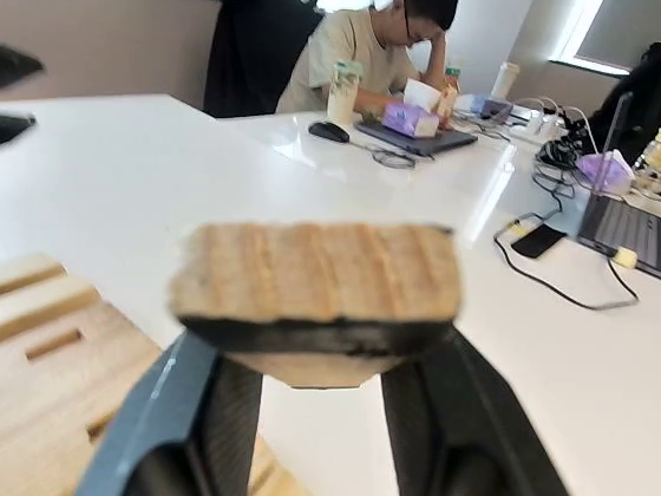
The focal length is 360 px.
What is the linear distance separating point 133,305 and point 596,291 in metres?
0.59

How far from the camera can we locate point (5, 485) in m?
0.18

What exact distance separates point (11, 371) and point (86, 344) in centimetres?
4.5

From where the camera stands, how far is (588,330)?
438 millimetres

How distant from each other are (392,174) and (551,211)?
327mm

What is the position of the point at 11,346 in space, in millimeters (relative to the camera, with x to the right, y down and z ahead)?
(-223, 69, 248)

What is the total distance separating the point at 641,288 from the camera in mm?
544

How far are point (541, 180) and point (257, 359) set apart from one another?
0.98 m

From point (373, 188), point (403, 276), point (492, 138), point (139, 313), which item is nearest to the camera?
point (403, 276)

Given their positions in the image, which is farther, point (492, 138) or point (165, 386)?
point (492, 138)

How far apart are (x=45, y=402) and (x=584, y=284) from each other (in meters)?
0.63

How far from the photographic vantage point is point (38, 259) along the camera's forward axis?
32.0cm

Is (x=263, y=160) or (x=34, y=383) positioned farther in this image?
(x=263, y=160)

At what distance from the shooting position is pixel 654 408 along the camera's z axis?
0.35m

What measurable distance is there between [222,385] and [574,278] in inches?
23.81

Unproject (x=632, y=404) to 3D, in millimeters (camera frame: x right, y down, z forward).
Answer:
(302, 157, 351)

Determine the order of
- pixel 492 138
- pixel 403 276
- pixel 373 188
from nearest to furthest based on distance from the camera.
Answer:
pixel 403 276 → pixel 373 188 → pixel 492 138

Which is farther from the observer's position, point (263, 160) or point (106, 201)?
point (263, 160)

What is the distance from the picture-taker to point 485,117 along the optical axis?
1359 millimetres

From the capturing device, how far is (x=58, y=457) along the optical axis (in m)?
0.20

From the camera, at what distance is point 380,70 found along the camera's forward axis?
131.7 cm

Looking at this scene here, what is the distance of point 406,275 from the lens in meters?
0.06

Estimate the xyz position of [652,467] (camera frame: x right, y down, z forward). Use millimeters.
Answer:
(278, 189, 297)
